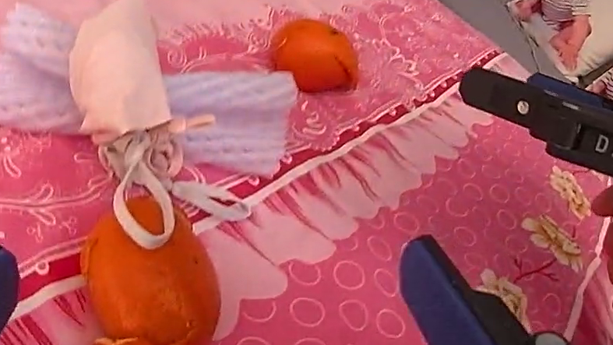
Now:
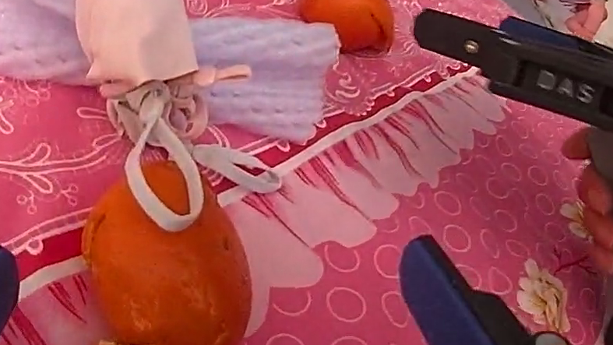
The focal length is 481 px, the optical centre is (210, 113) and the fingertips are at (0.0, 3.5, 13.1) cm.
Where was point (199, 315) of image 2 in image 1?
[172, 314]
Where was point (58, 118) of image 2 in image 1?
[58, 163]
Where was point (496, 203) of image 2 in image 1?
[456, 221]
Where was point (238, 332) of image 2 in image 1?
[207, 331]
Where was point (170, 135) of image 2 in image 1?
[149, 174]
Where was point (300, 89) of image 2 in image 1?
[264, 131]
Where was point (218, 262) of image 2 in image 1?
[188, 274]
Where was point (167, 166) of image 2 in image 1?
[147, 198]
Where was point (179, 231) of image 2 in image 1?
[155, 248]
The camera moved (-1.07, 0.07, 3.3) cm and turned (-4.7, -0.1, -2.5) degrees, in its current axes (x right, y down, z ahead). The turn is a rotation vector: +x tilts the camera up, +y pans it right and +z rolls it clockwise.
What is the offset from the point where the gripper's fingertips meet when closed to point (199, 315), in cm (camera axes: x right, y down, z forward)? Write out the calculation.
In image 1: (172, 314)
Lens distortion: too large to triangulate
Depth ~ 11.1 cm
Right of the camera ~ -0.3 cm
Down from the camera ~ 5.0 cm
Offset = (right, down, depth) - fingertips = (-0.3, 5.0, 11.1) - (0.0, 3.5, 13.1) = (-0.3, 1.5, -2.0) cm
Would the fingertips close on that exact spot? yes
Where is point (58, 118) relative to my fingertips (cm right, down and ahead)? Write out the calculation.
In image 1: (58, 163)
Lens distortion: small
Without the rotation = (58, 163) rotated by (4.7, 0.1, 2.5) degrees = (58, 117)
Disparity in y = 117 - 118 = -1 px, too small to triangulate
Depth ~ 17.2 cm
Right of the camera ~ -5.7 cm
Down from the camera ~ 0.2 cm
Offset = (right, down, depth) - fingertips = (-5.7, 0.2, 17.2) - (0.0, 3.5, 13.1) = (-5.7, -3.3, 4.1) cm
Would the fingertips close on that exact spot? no
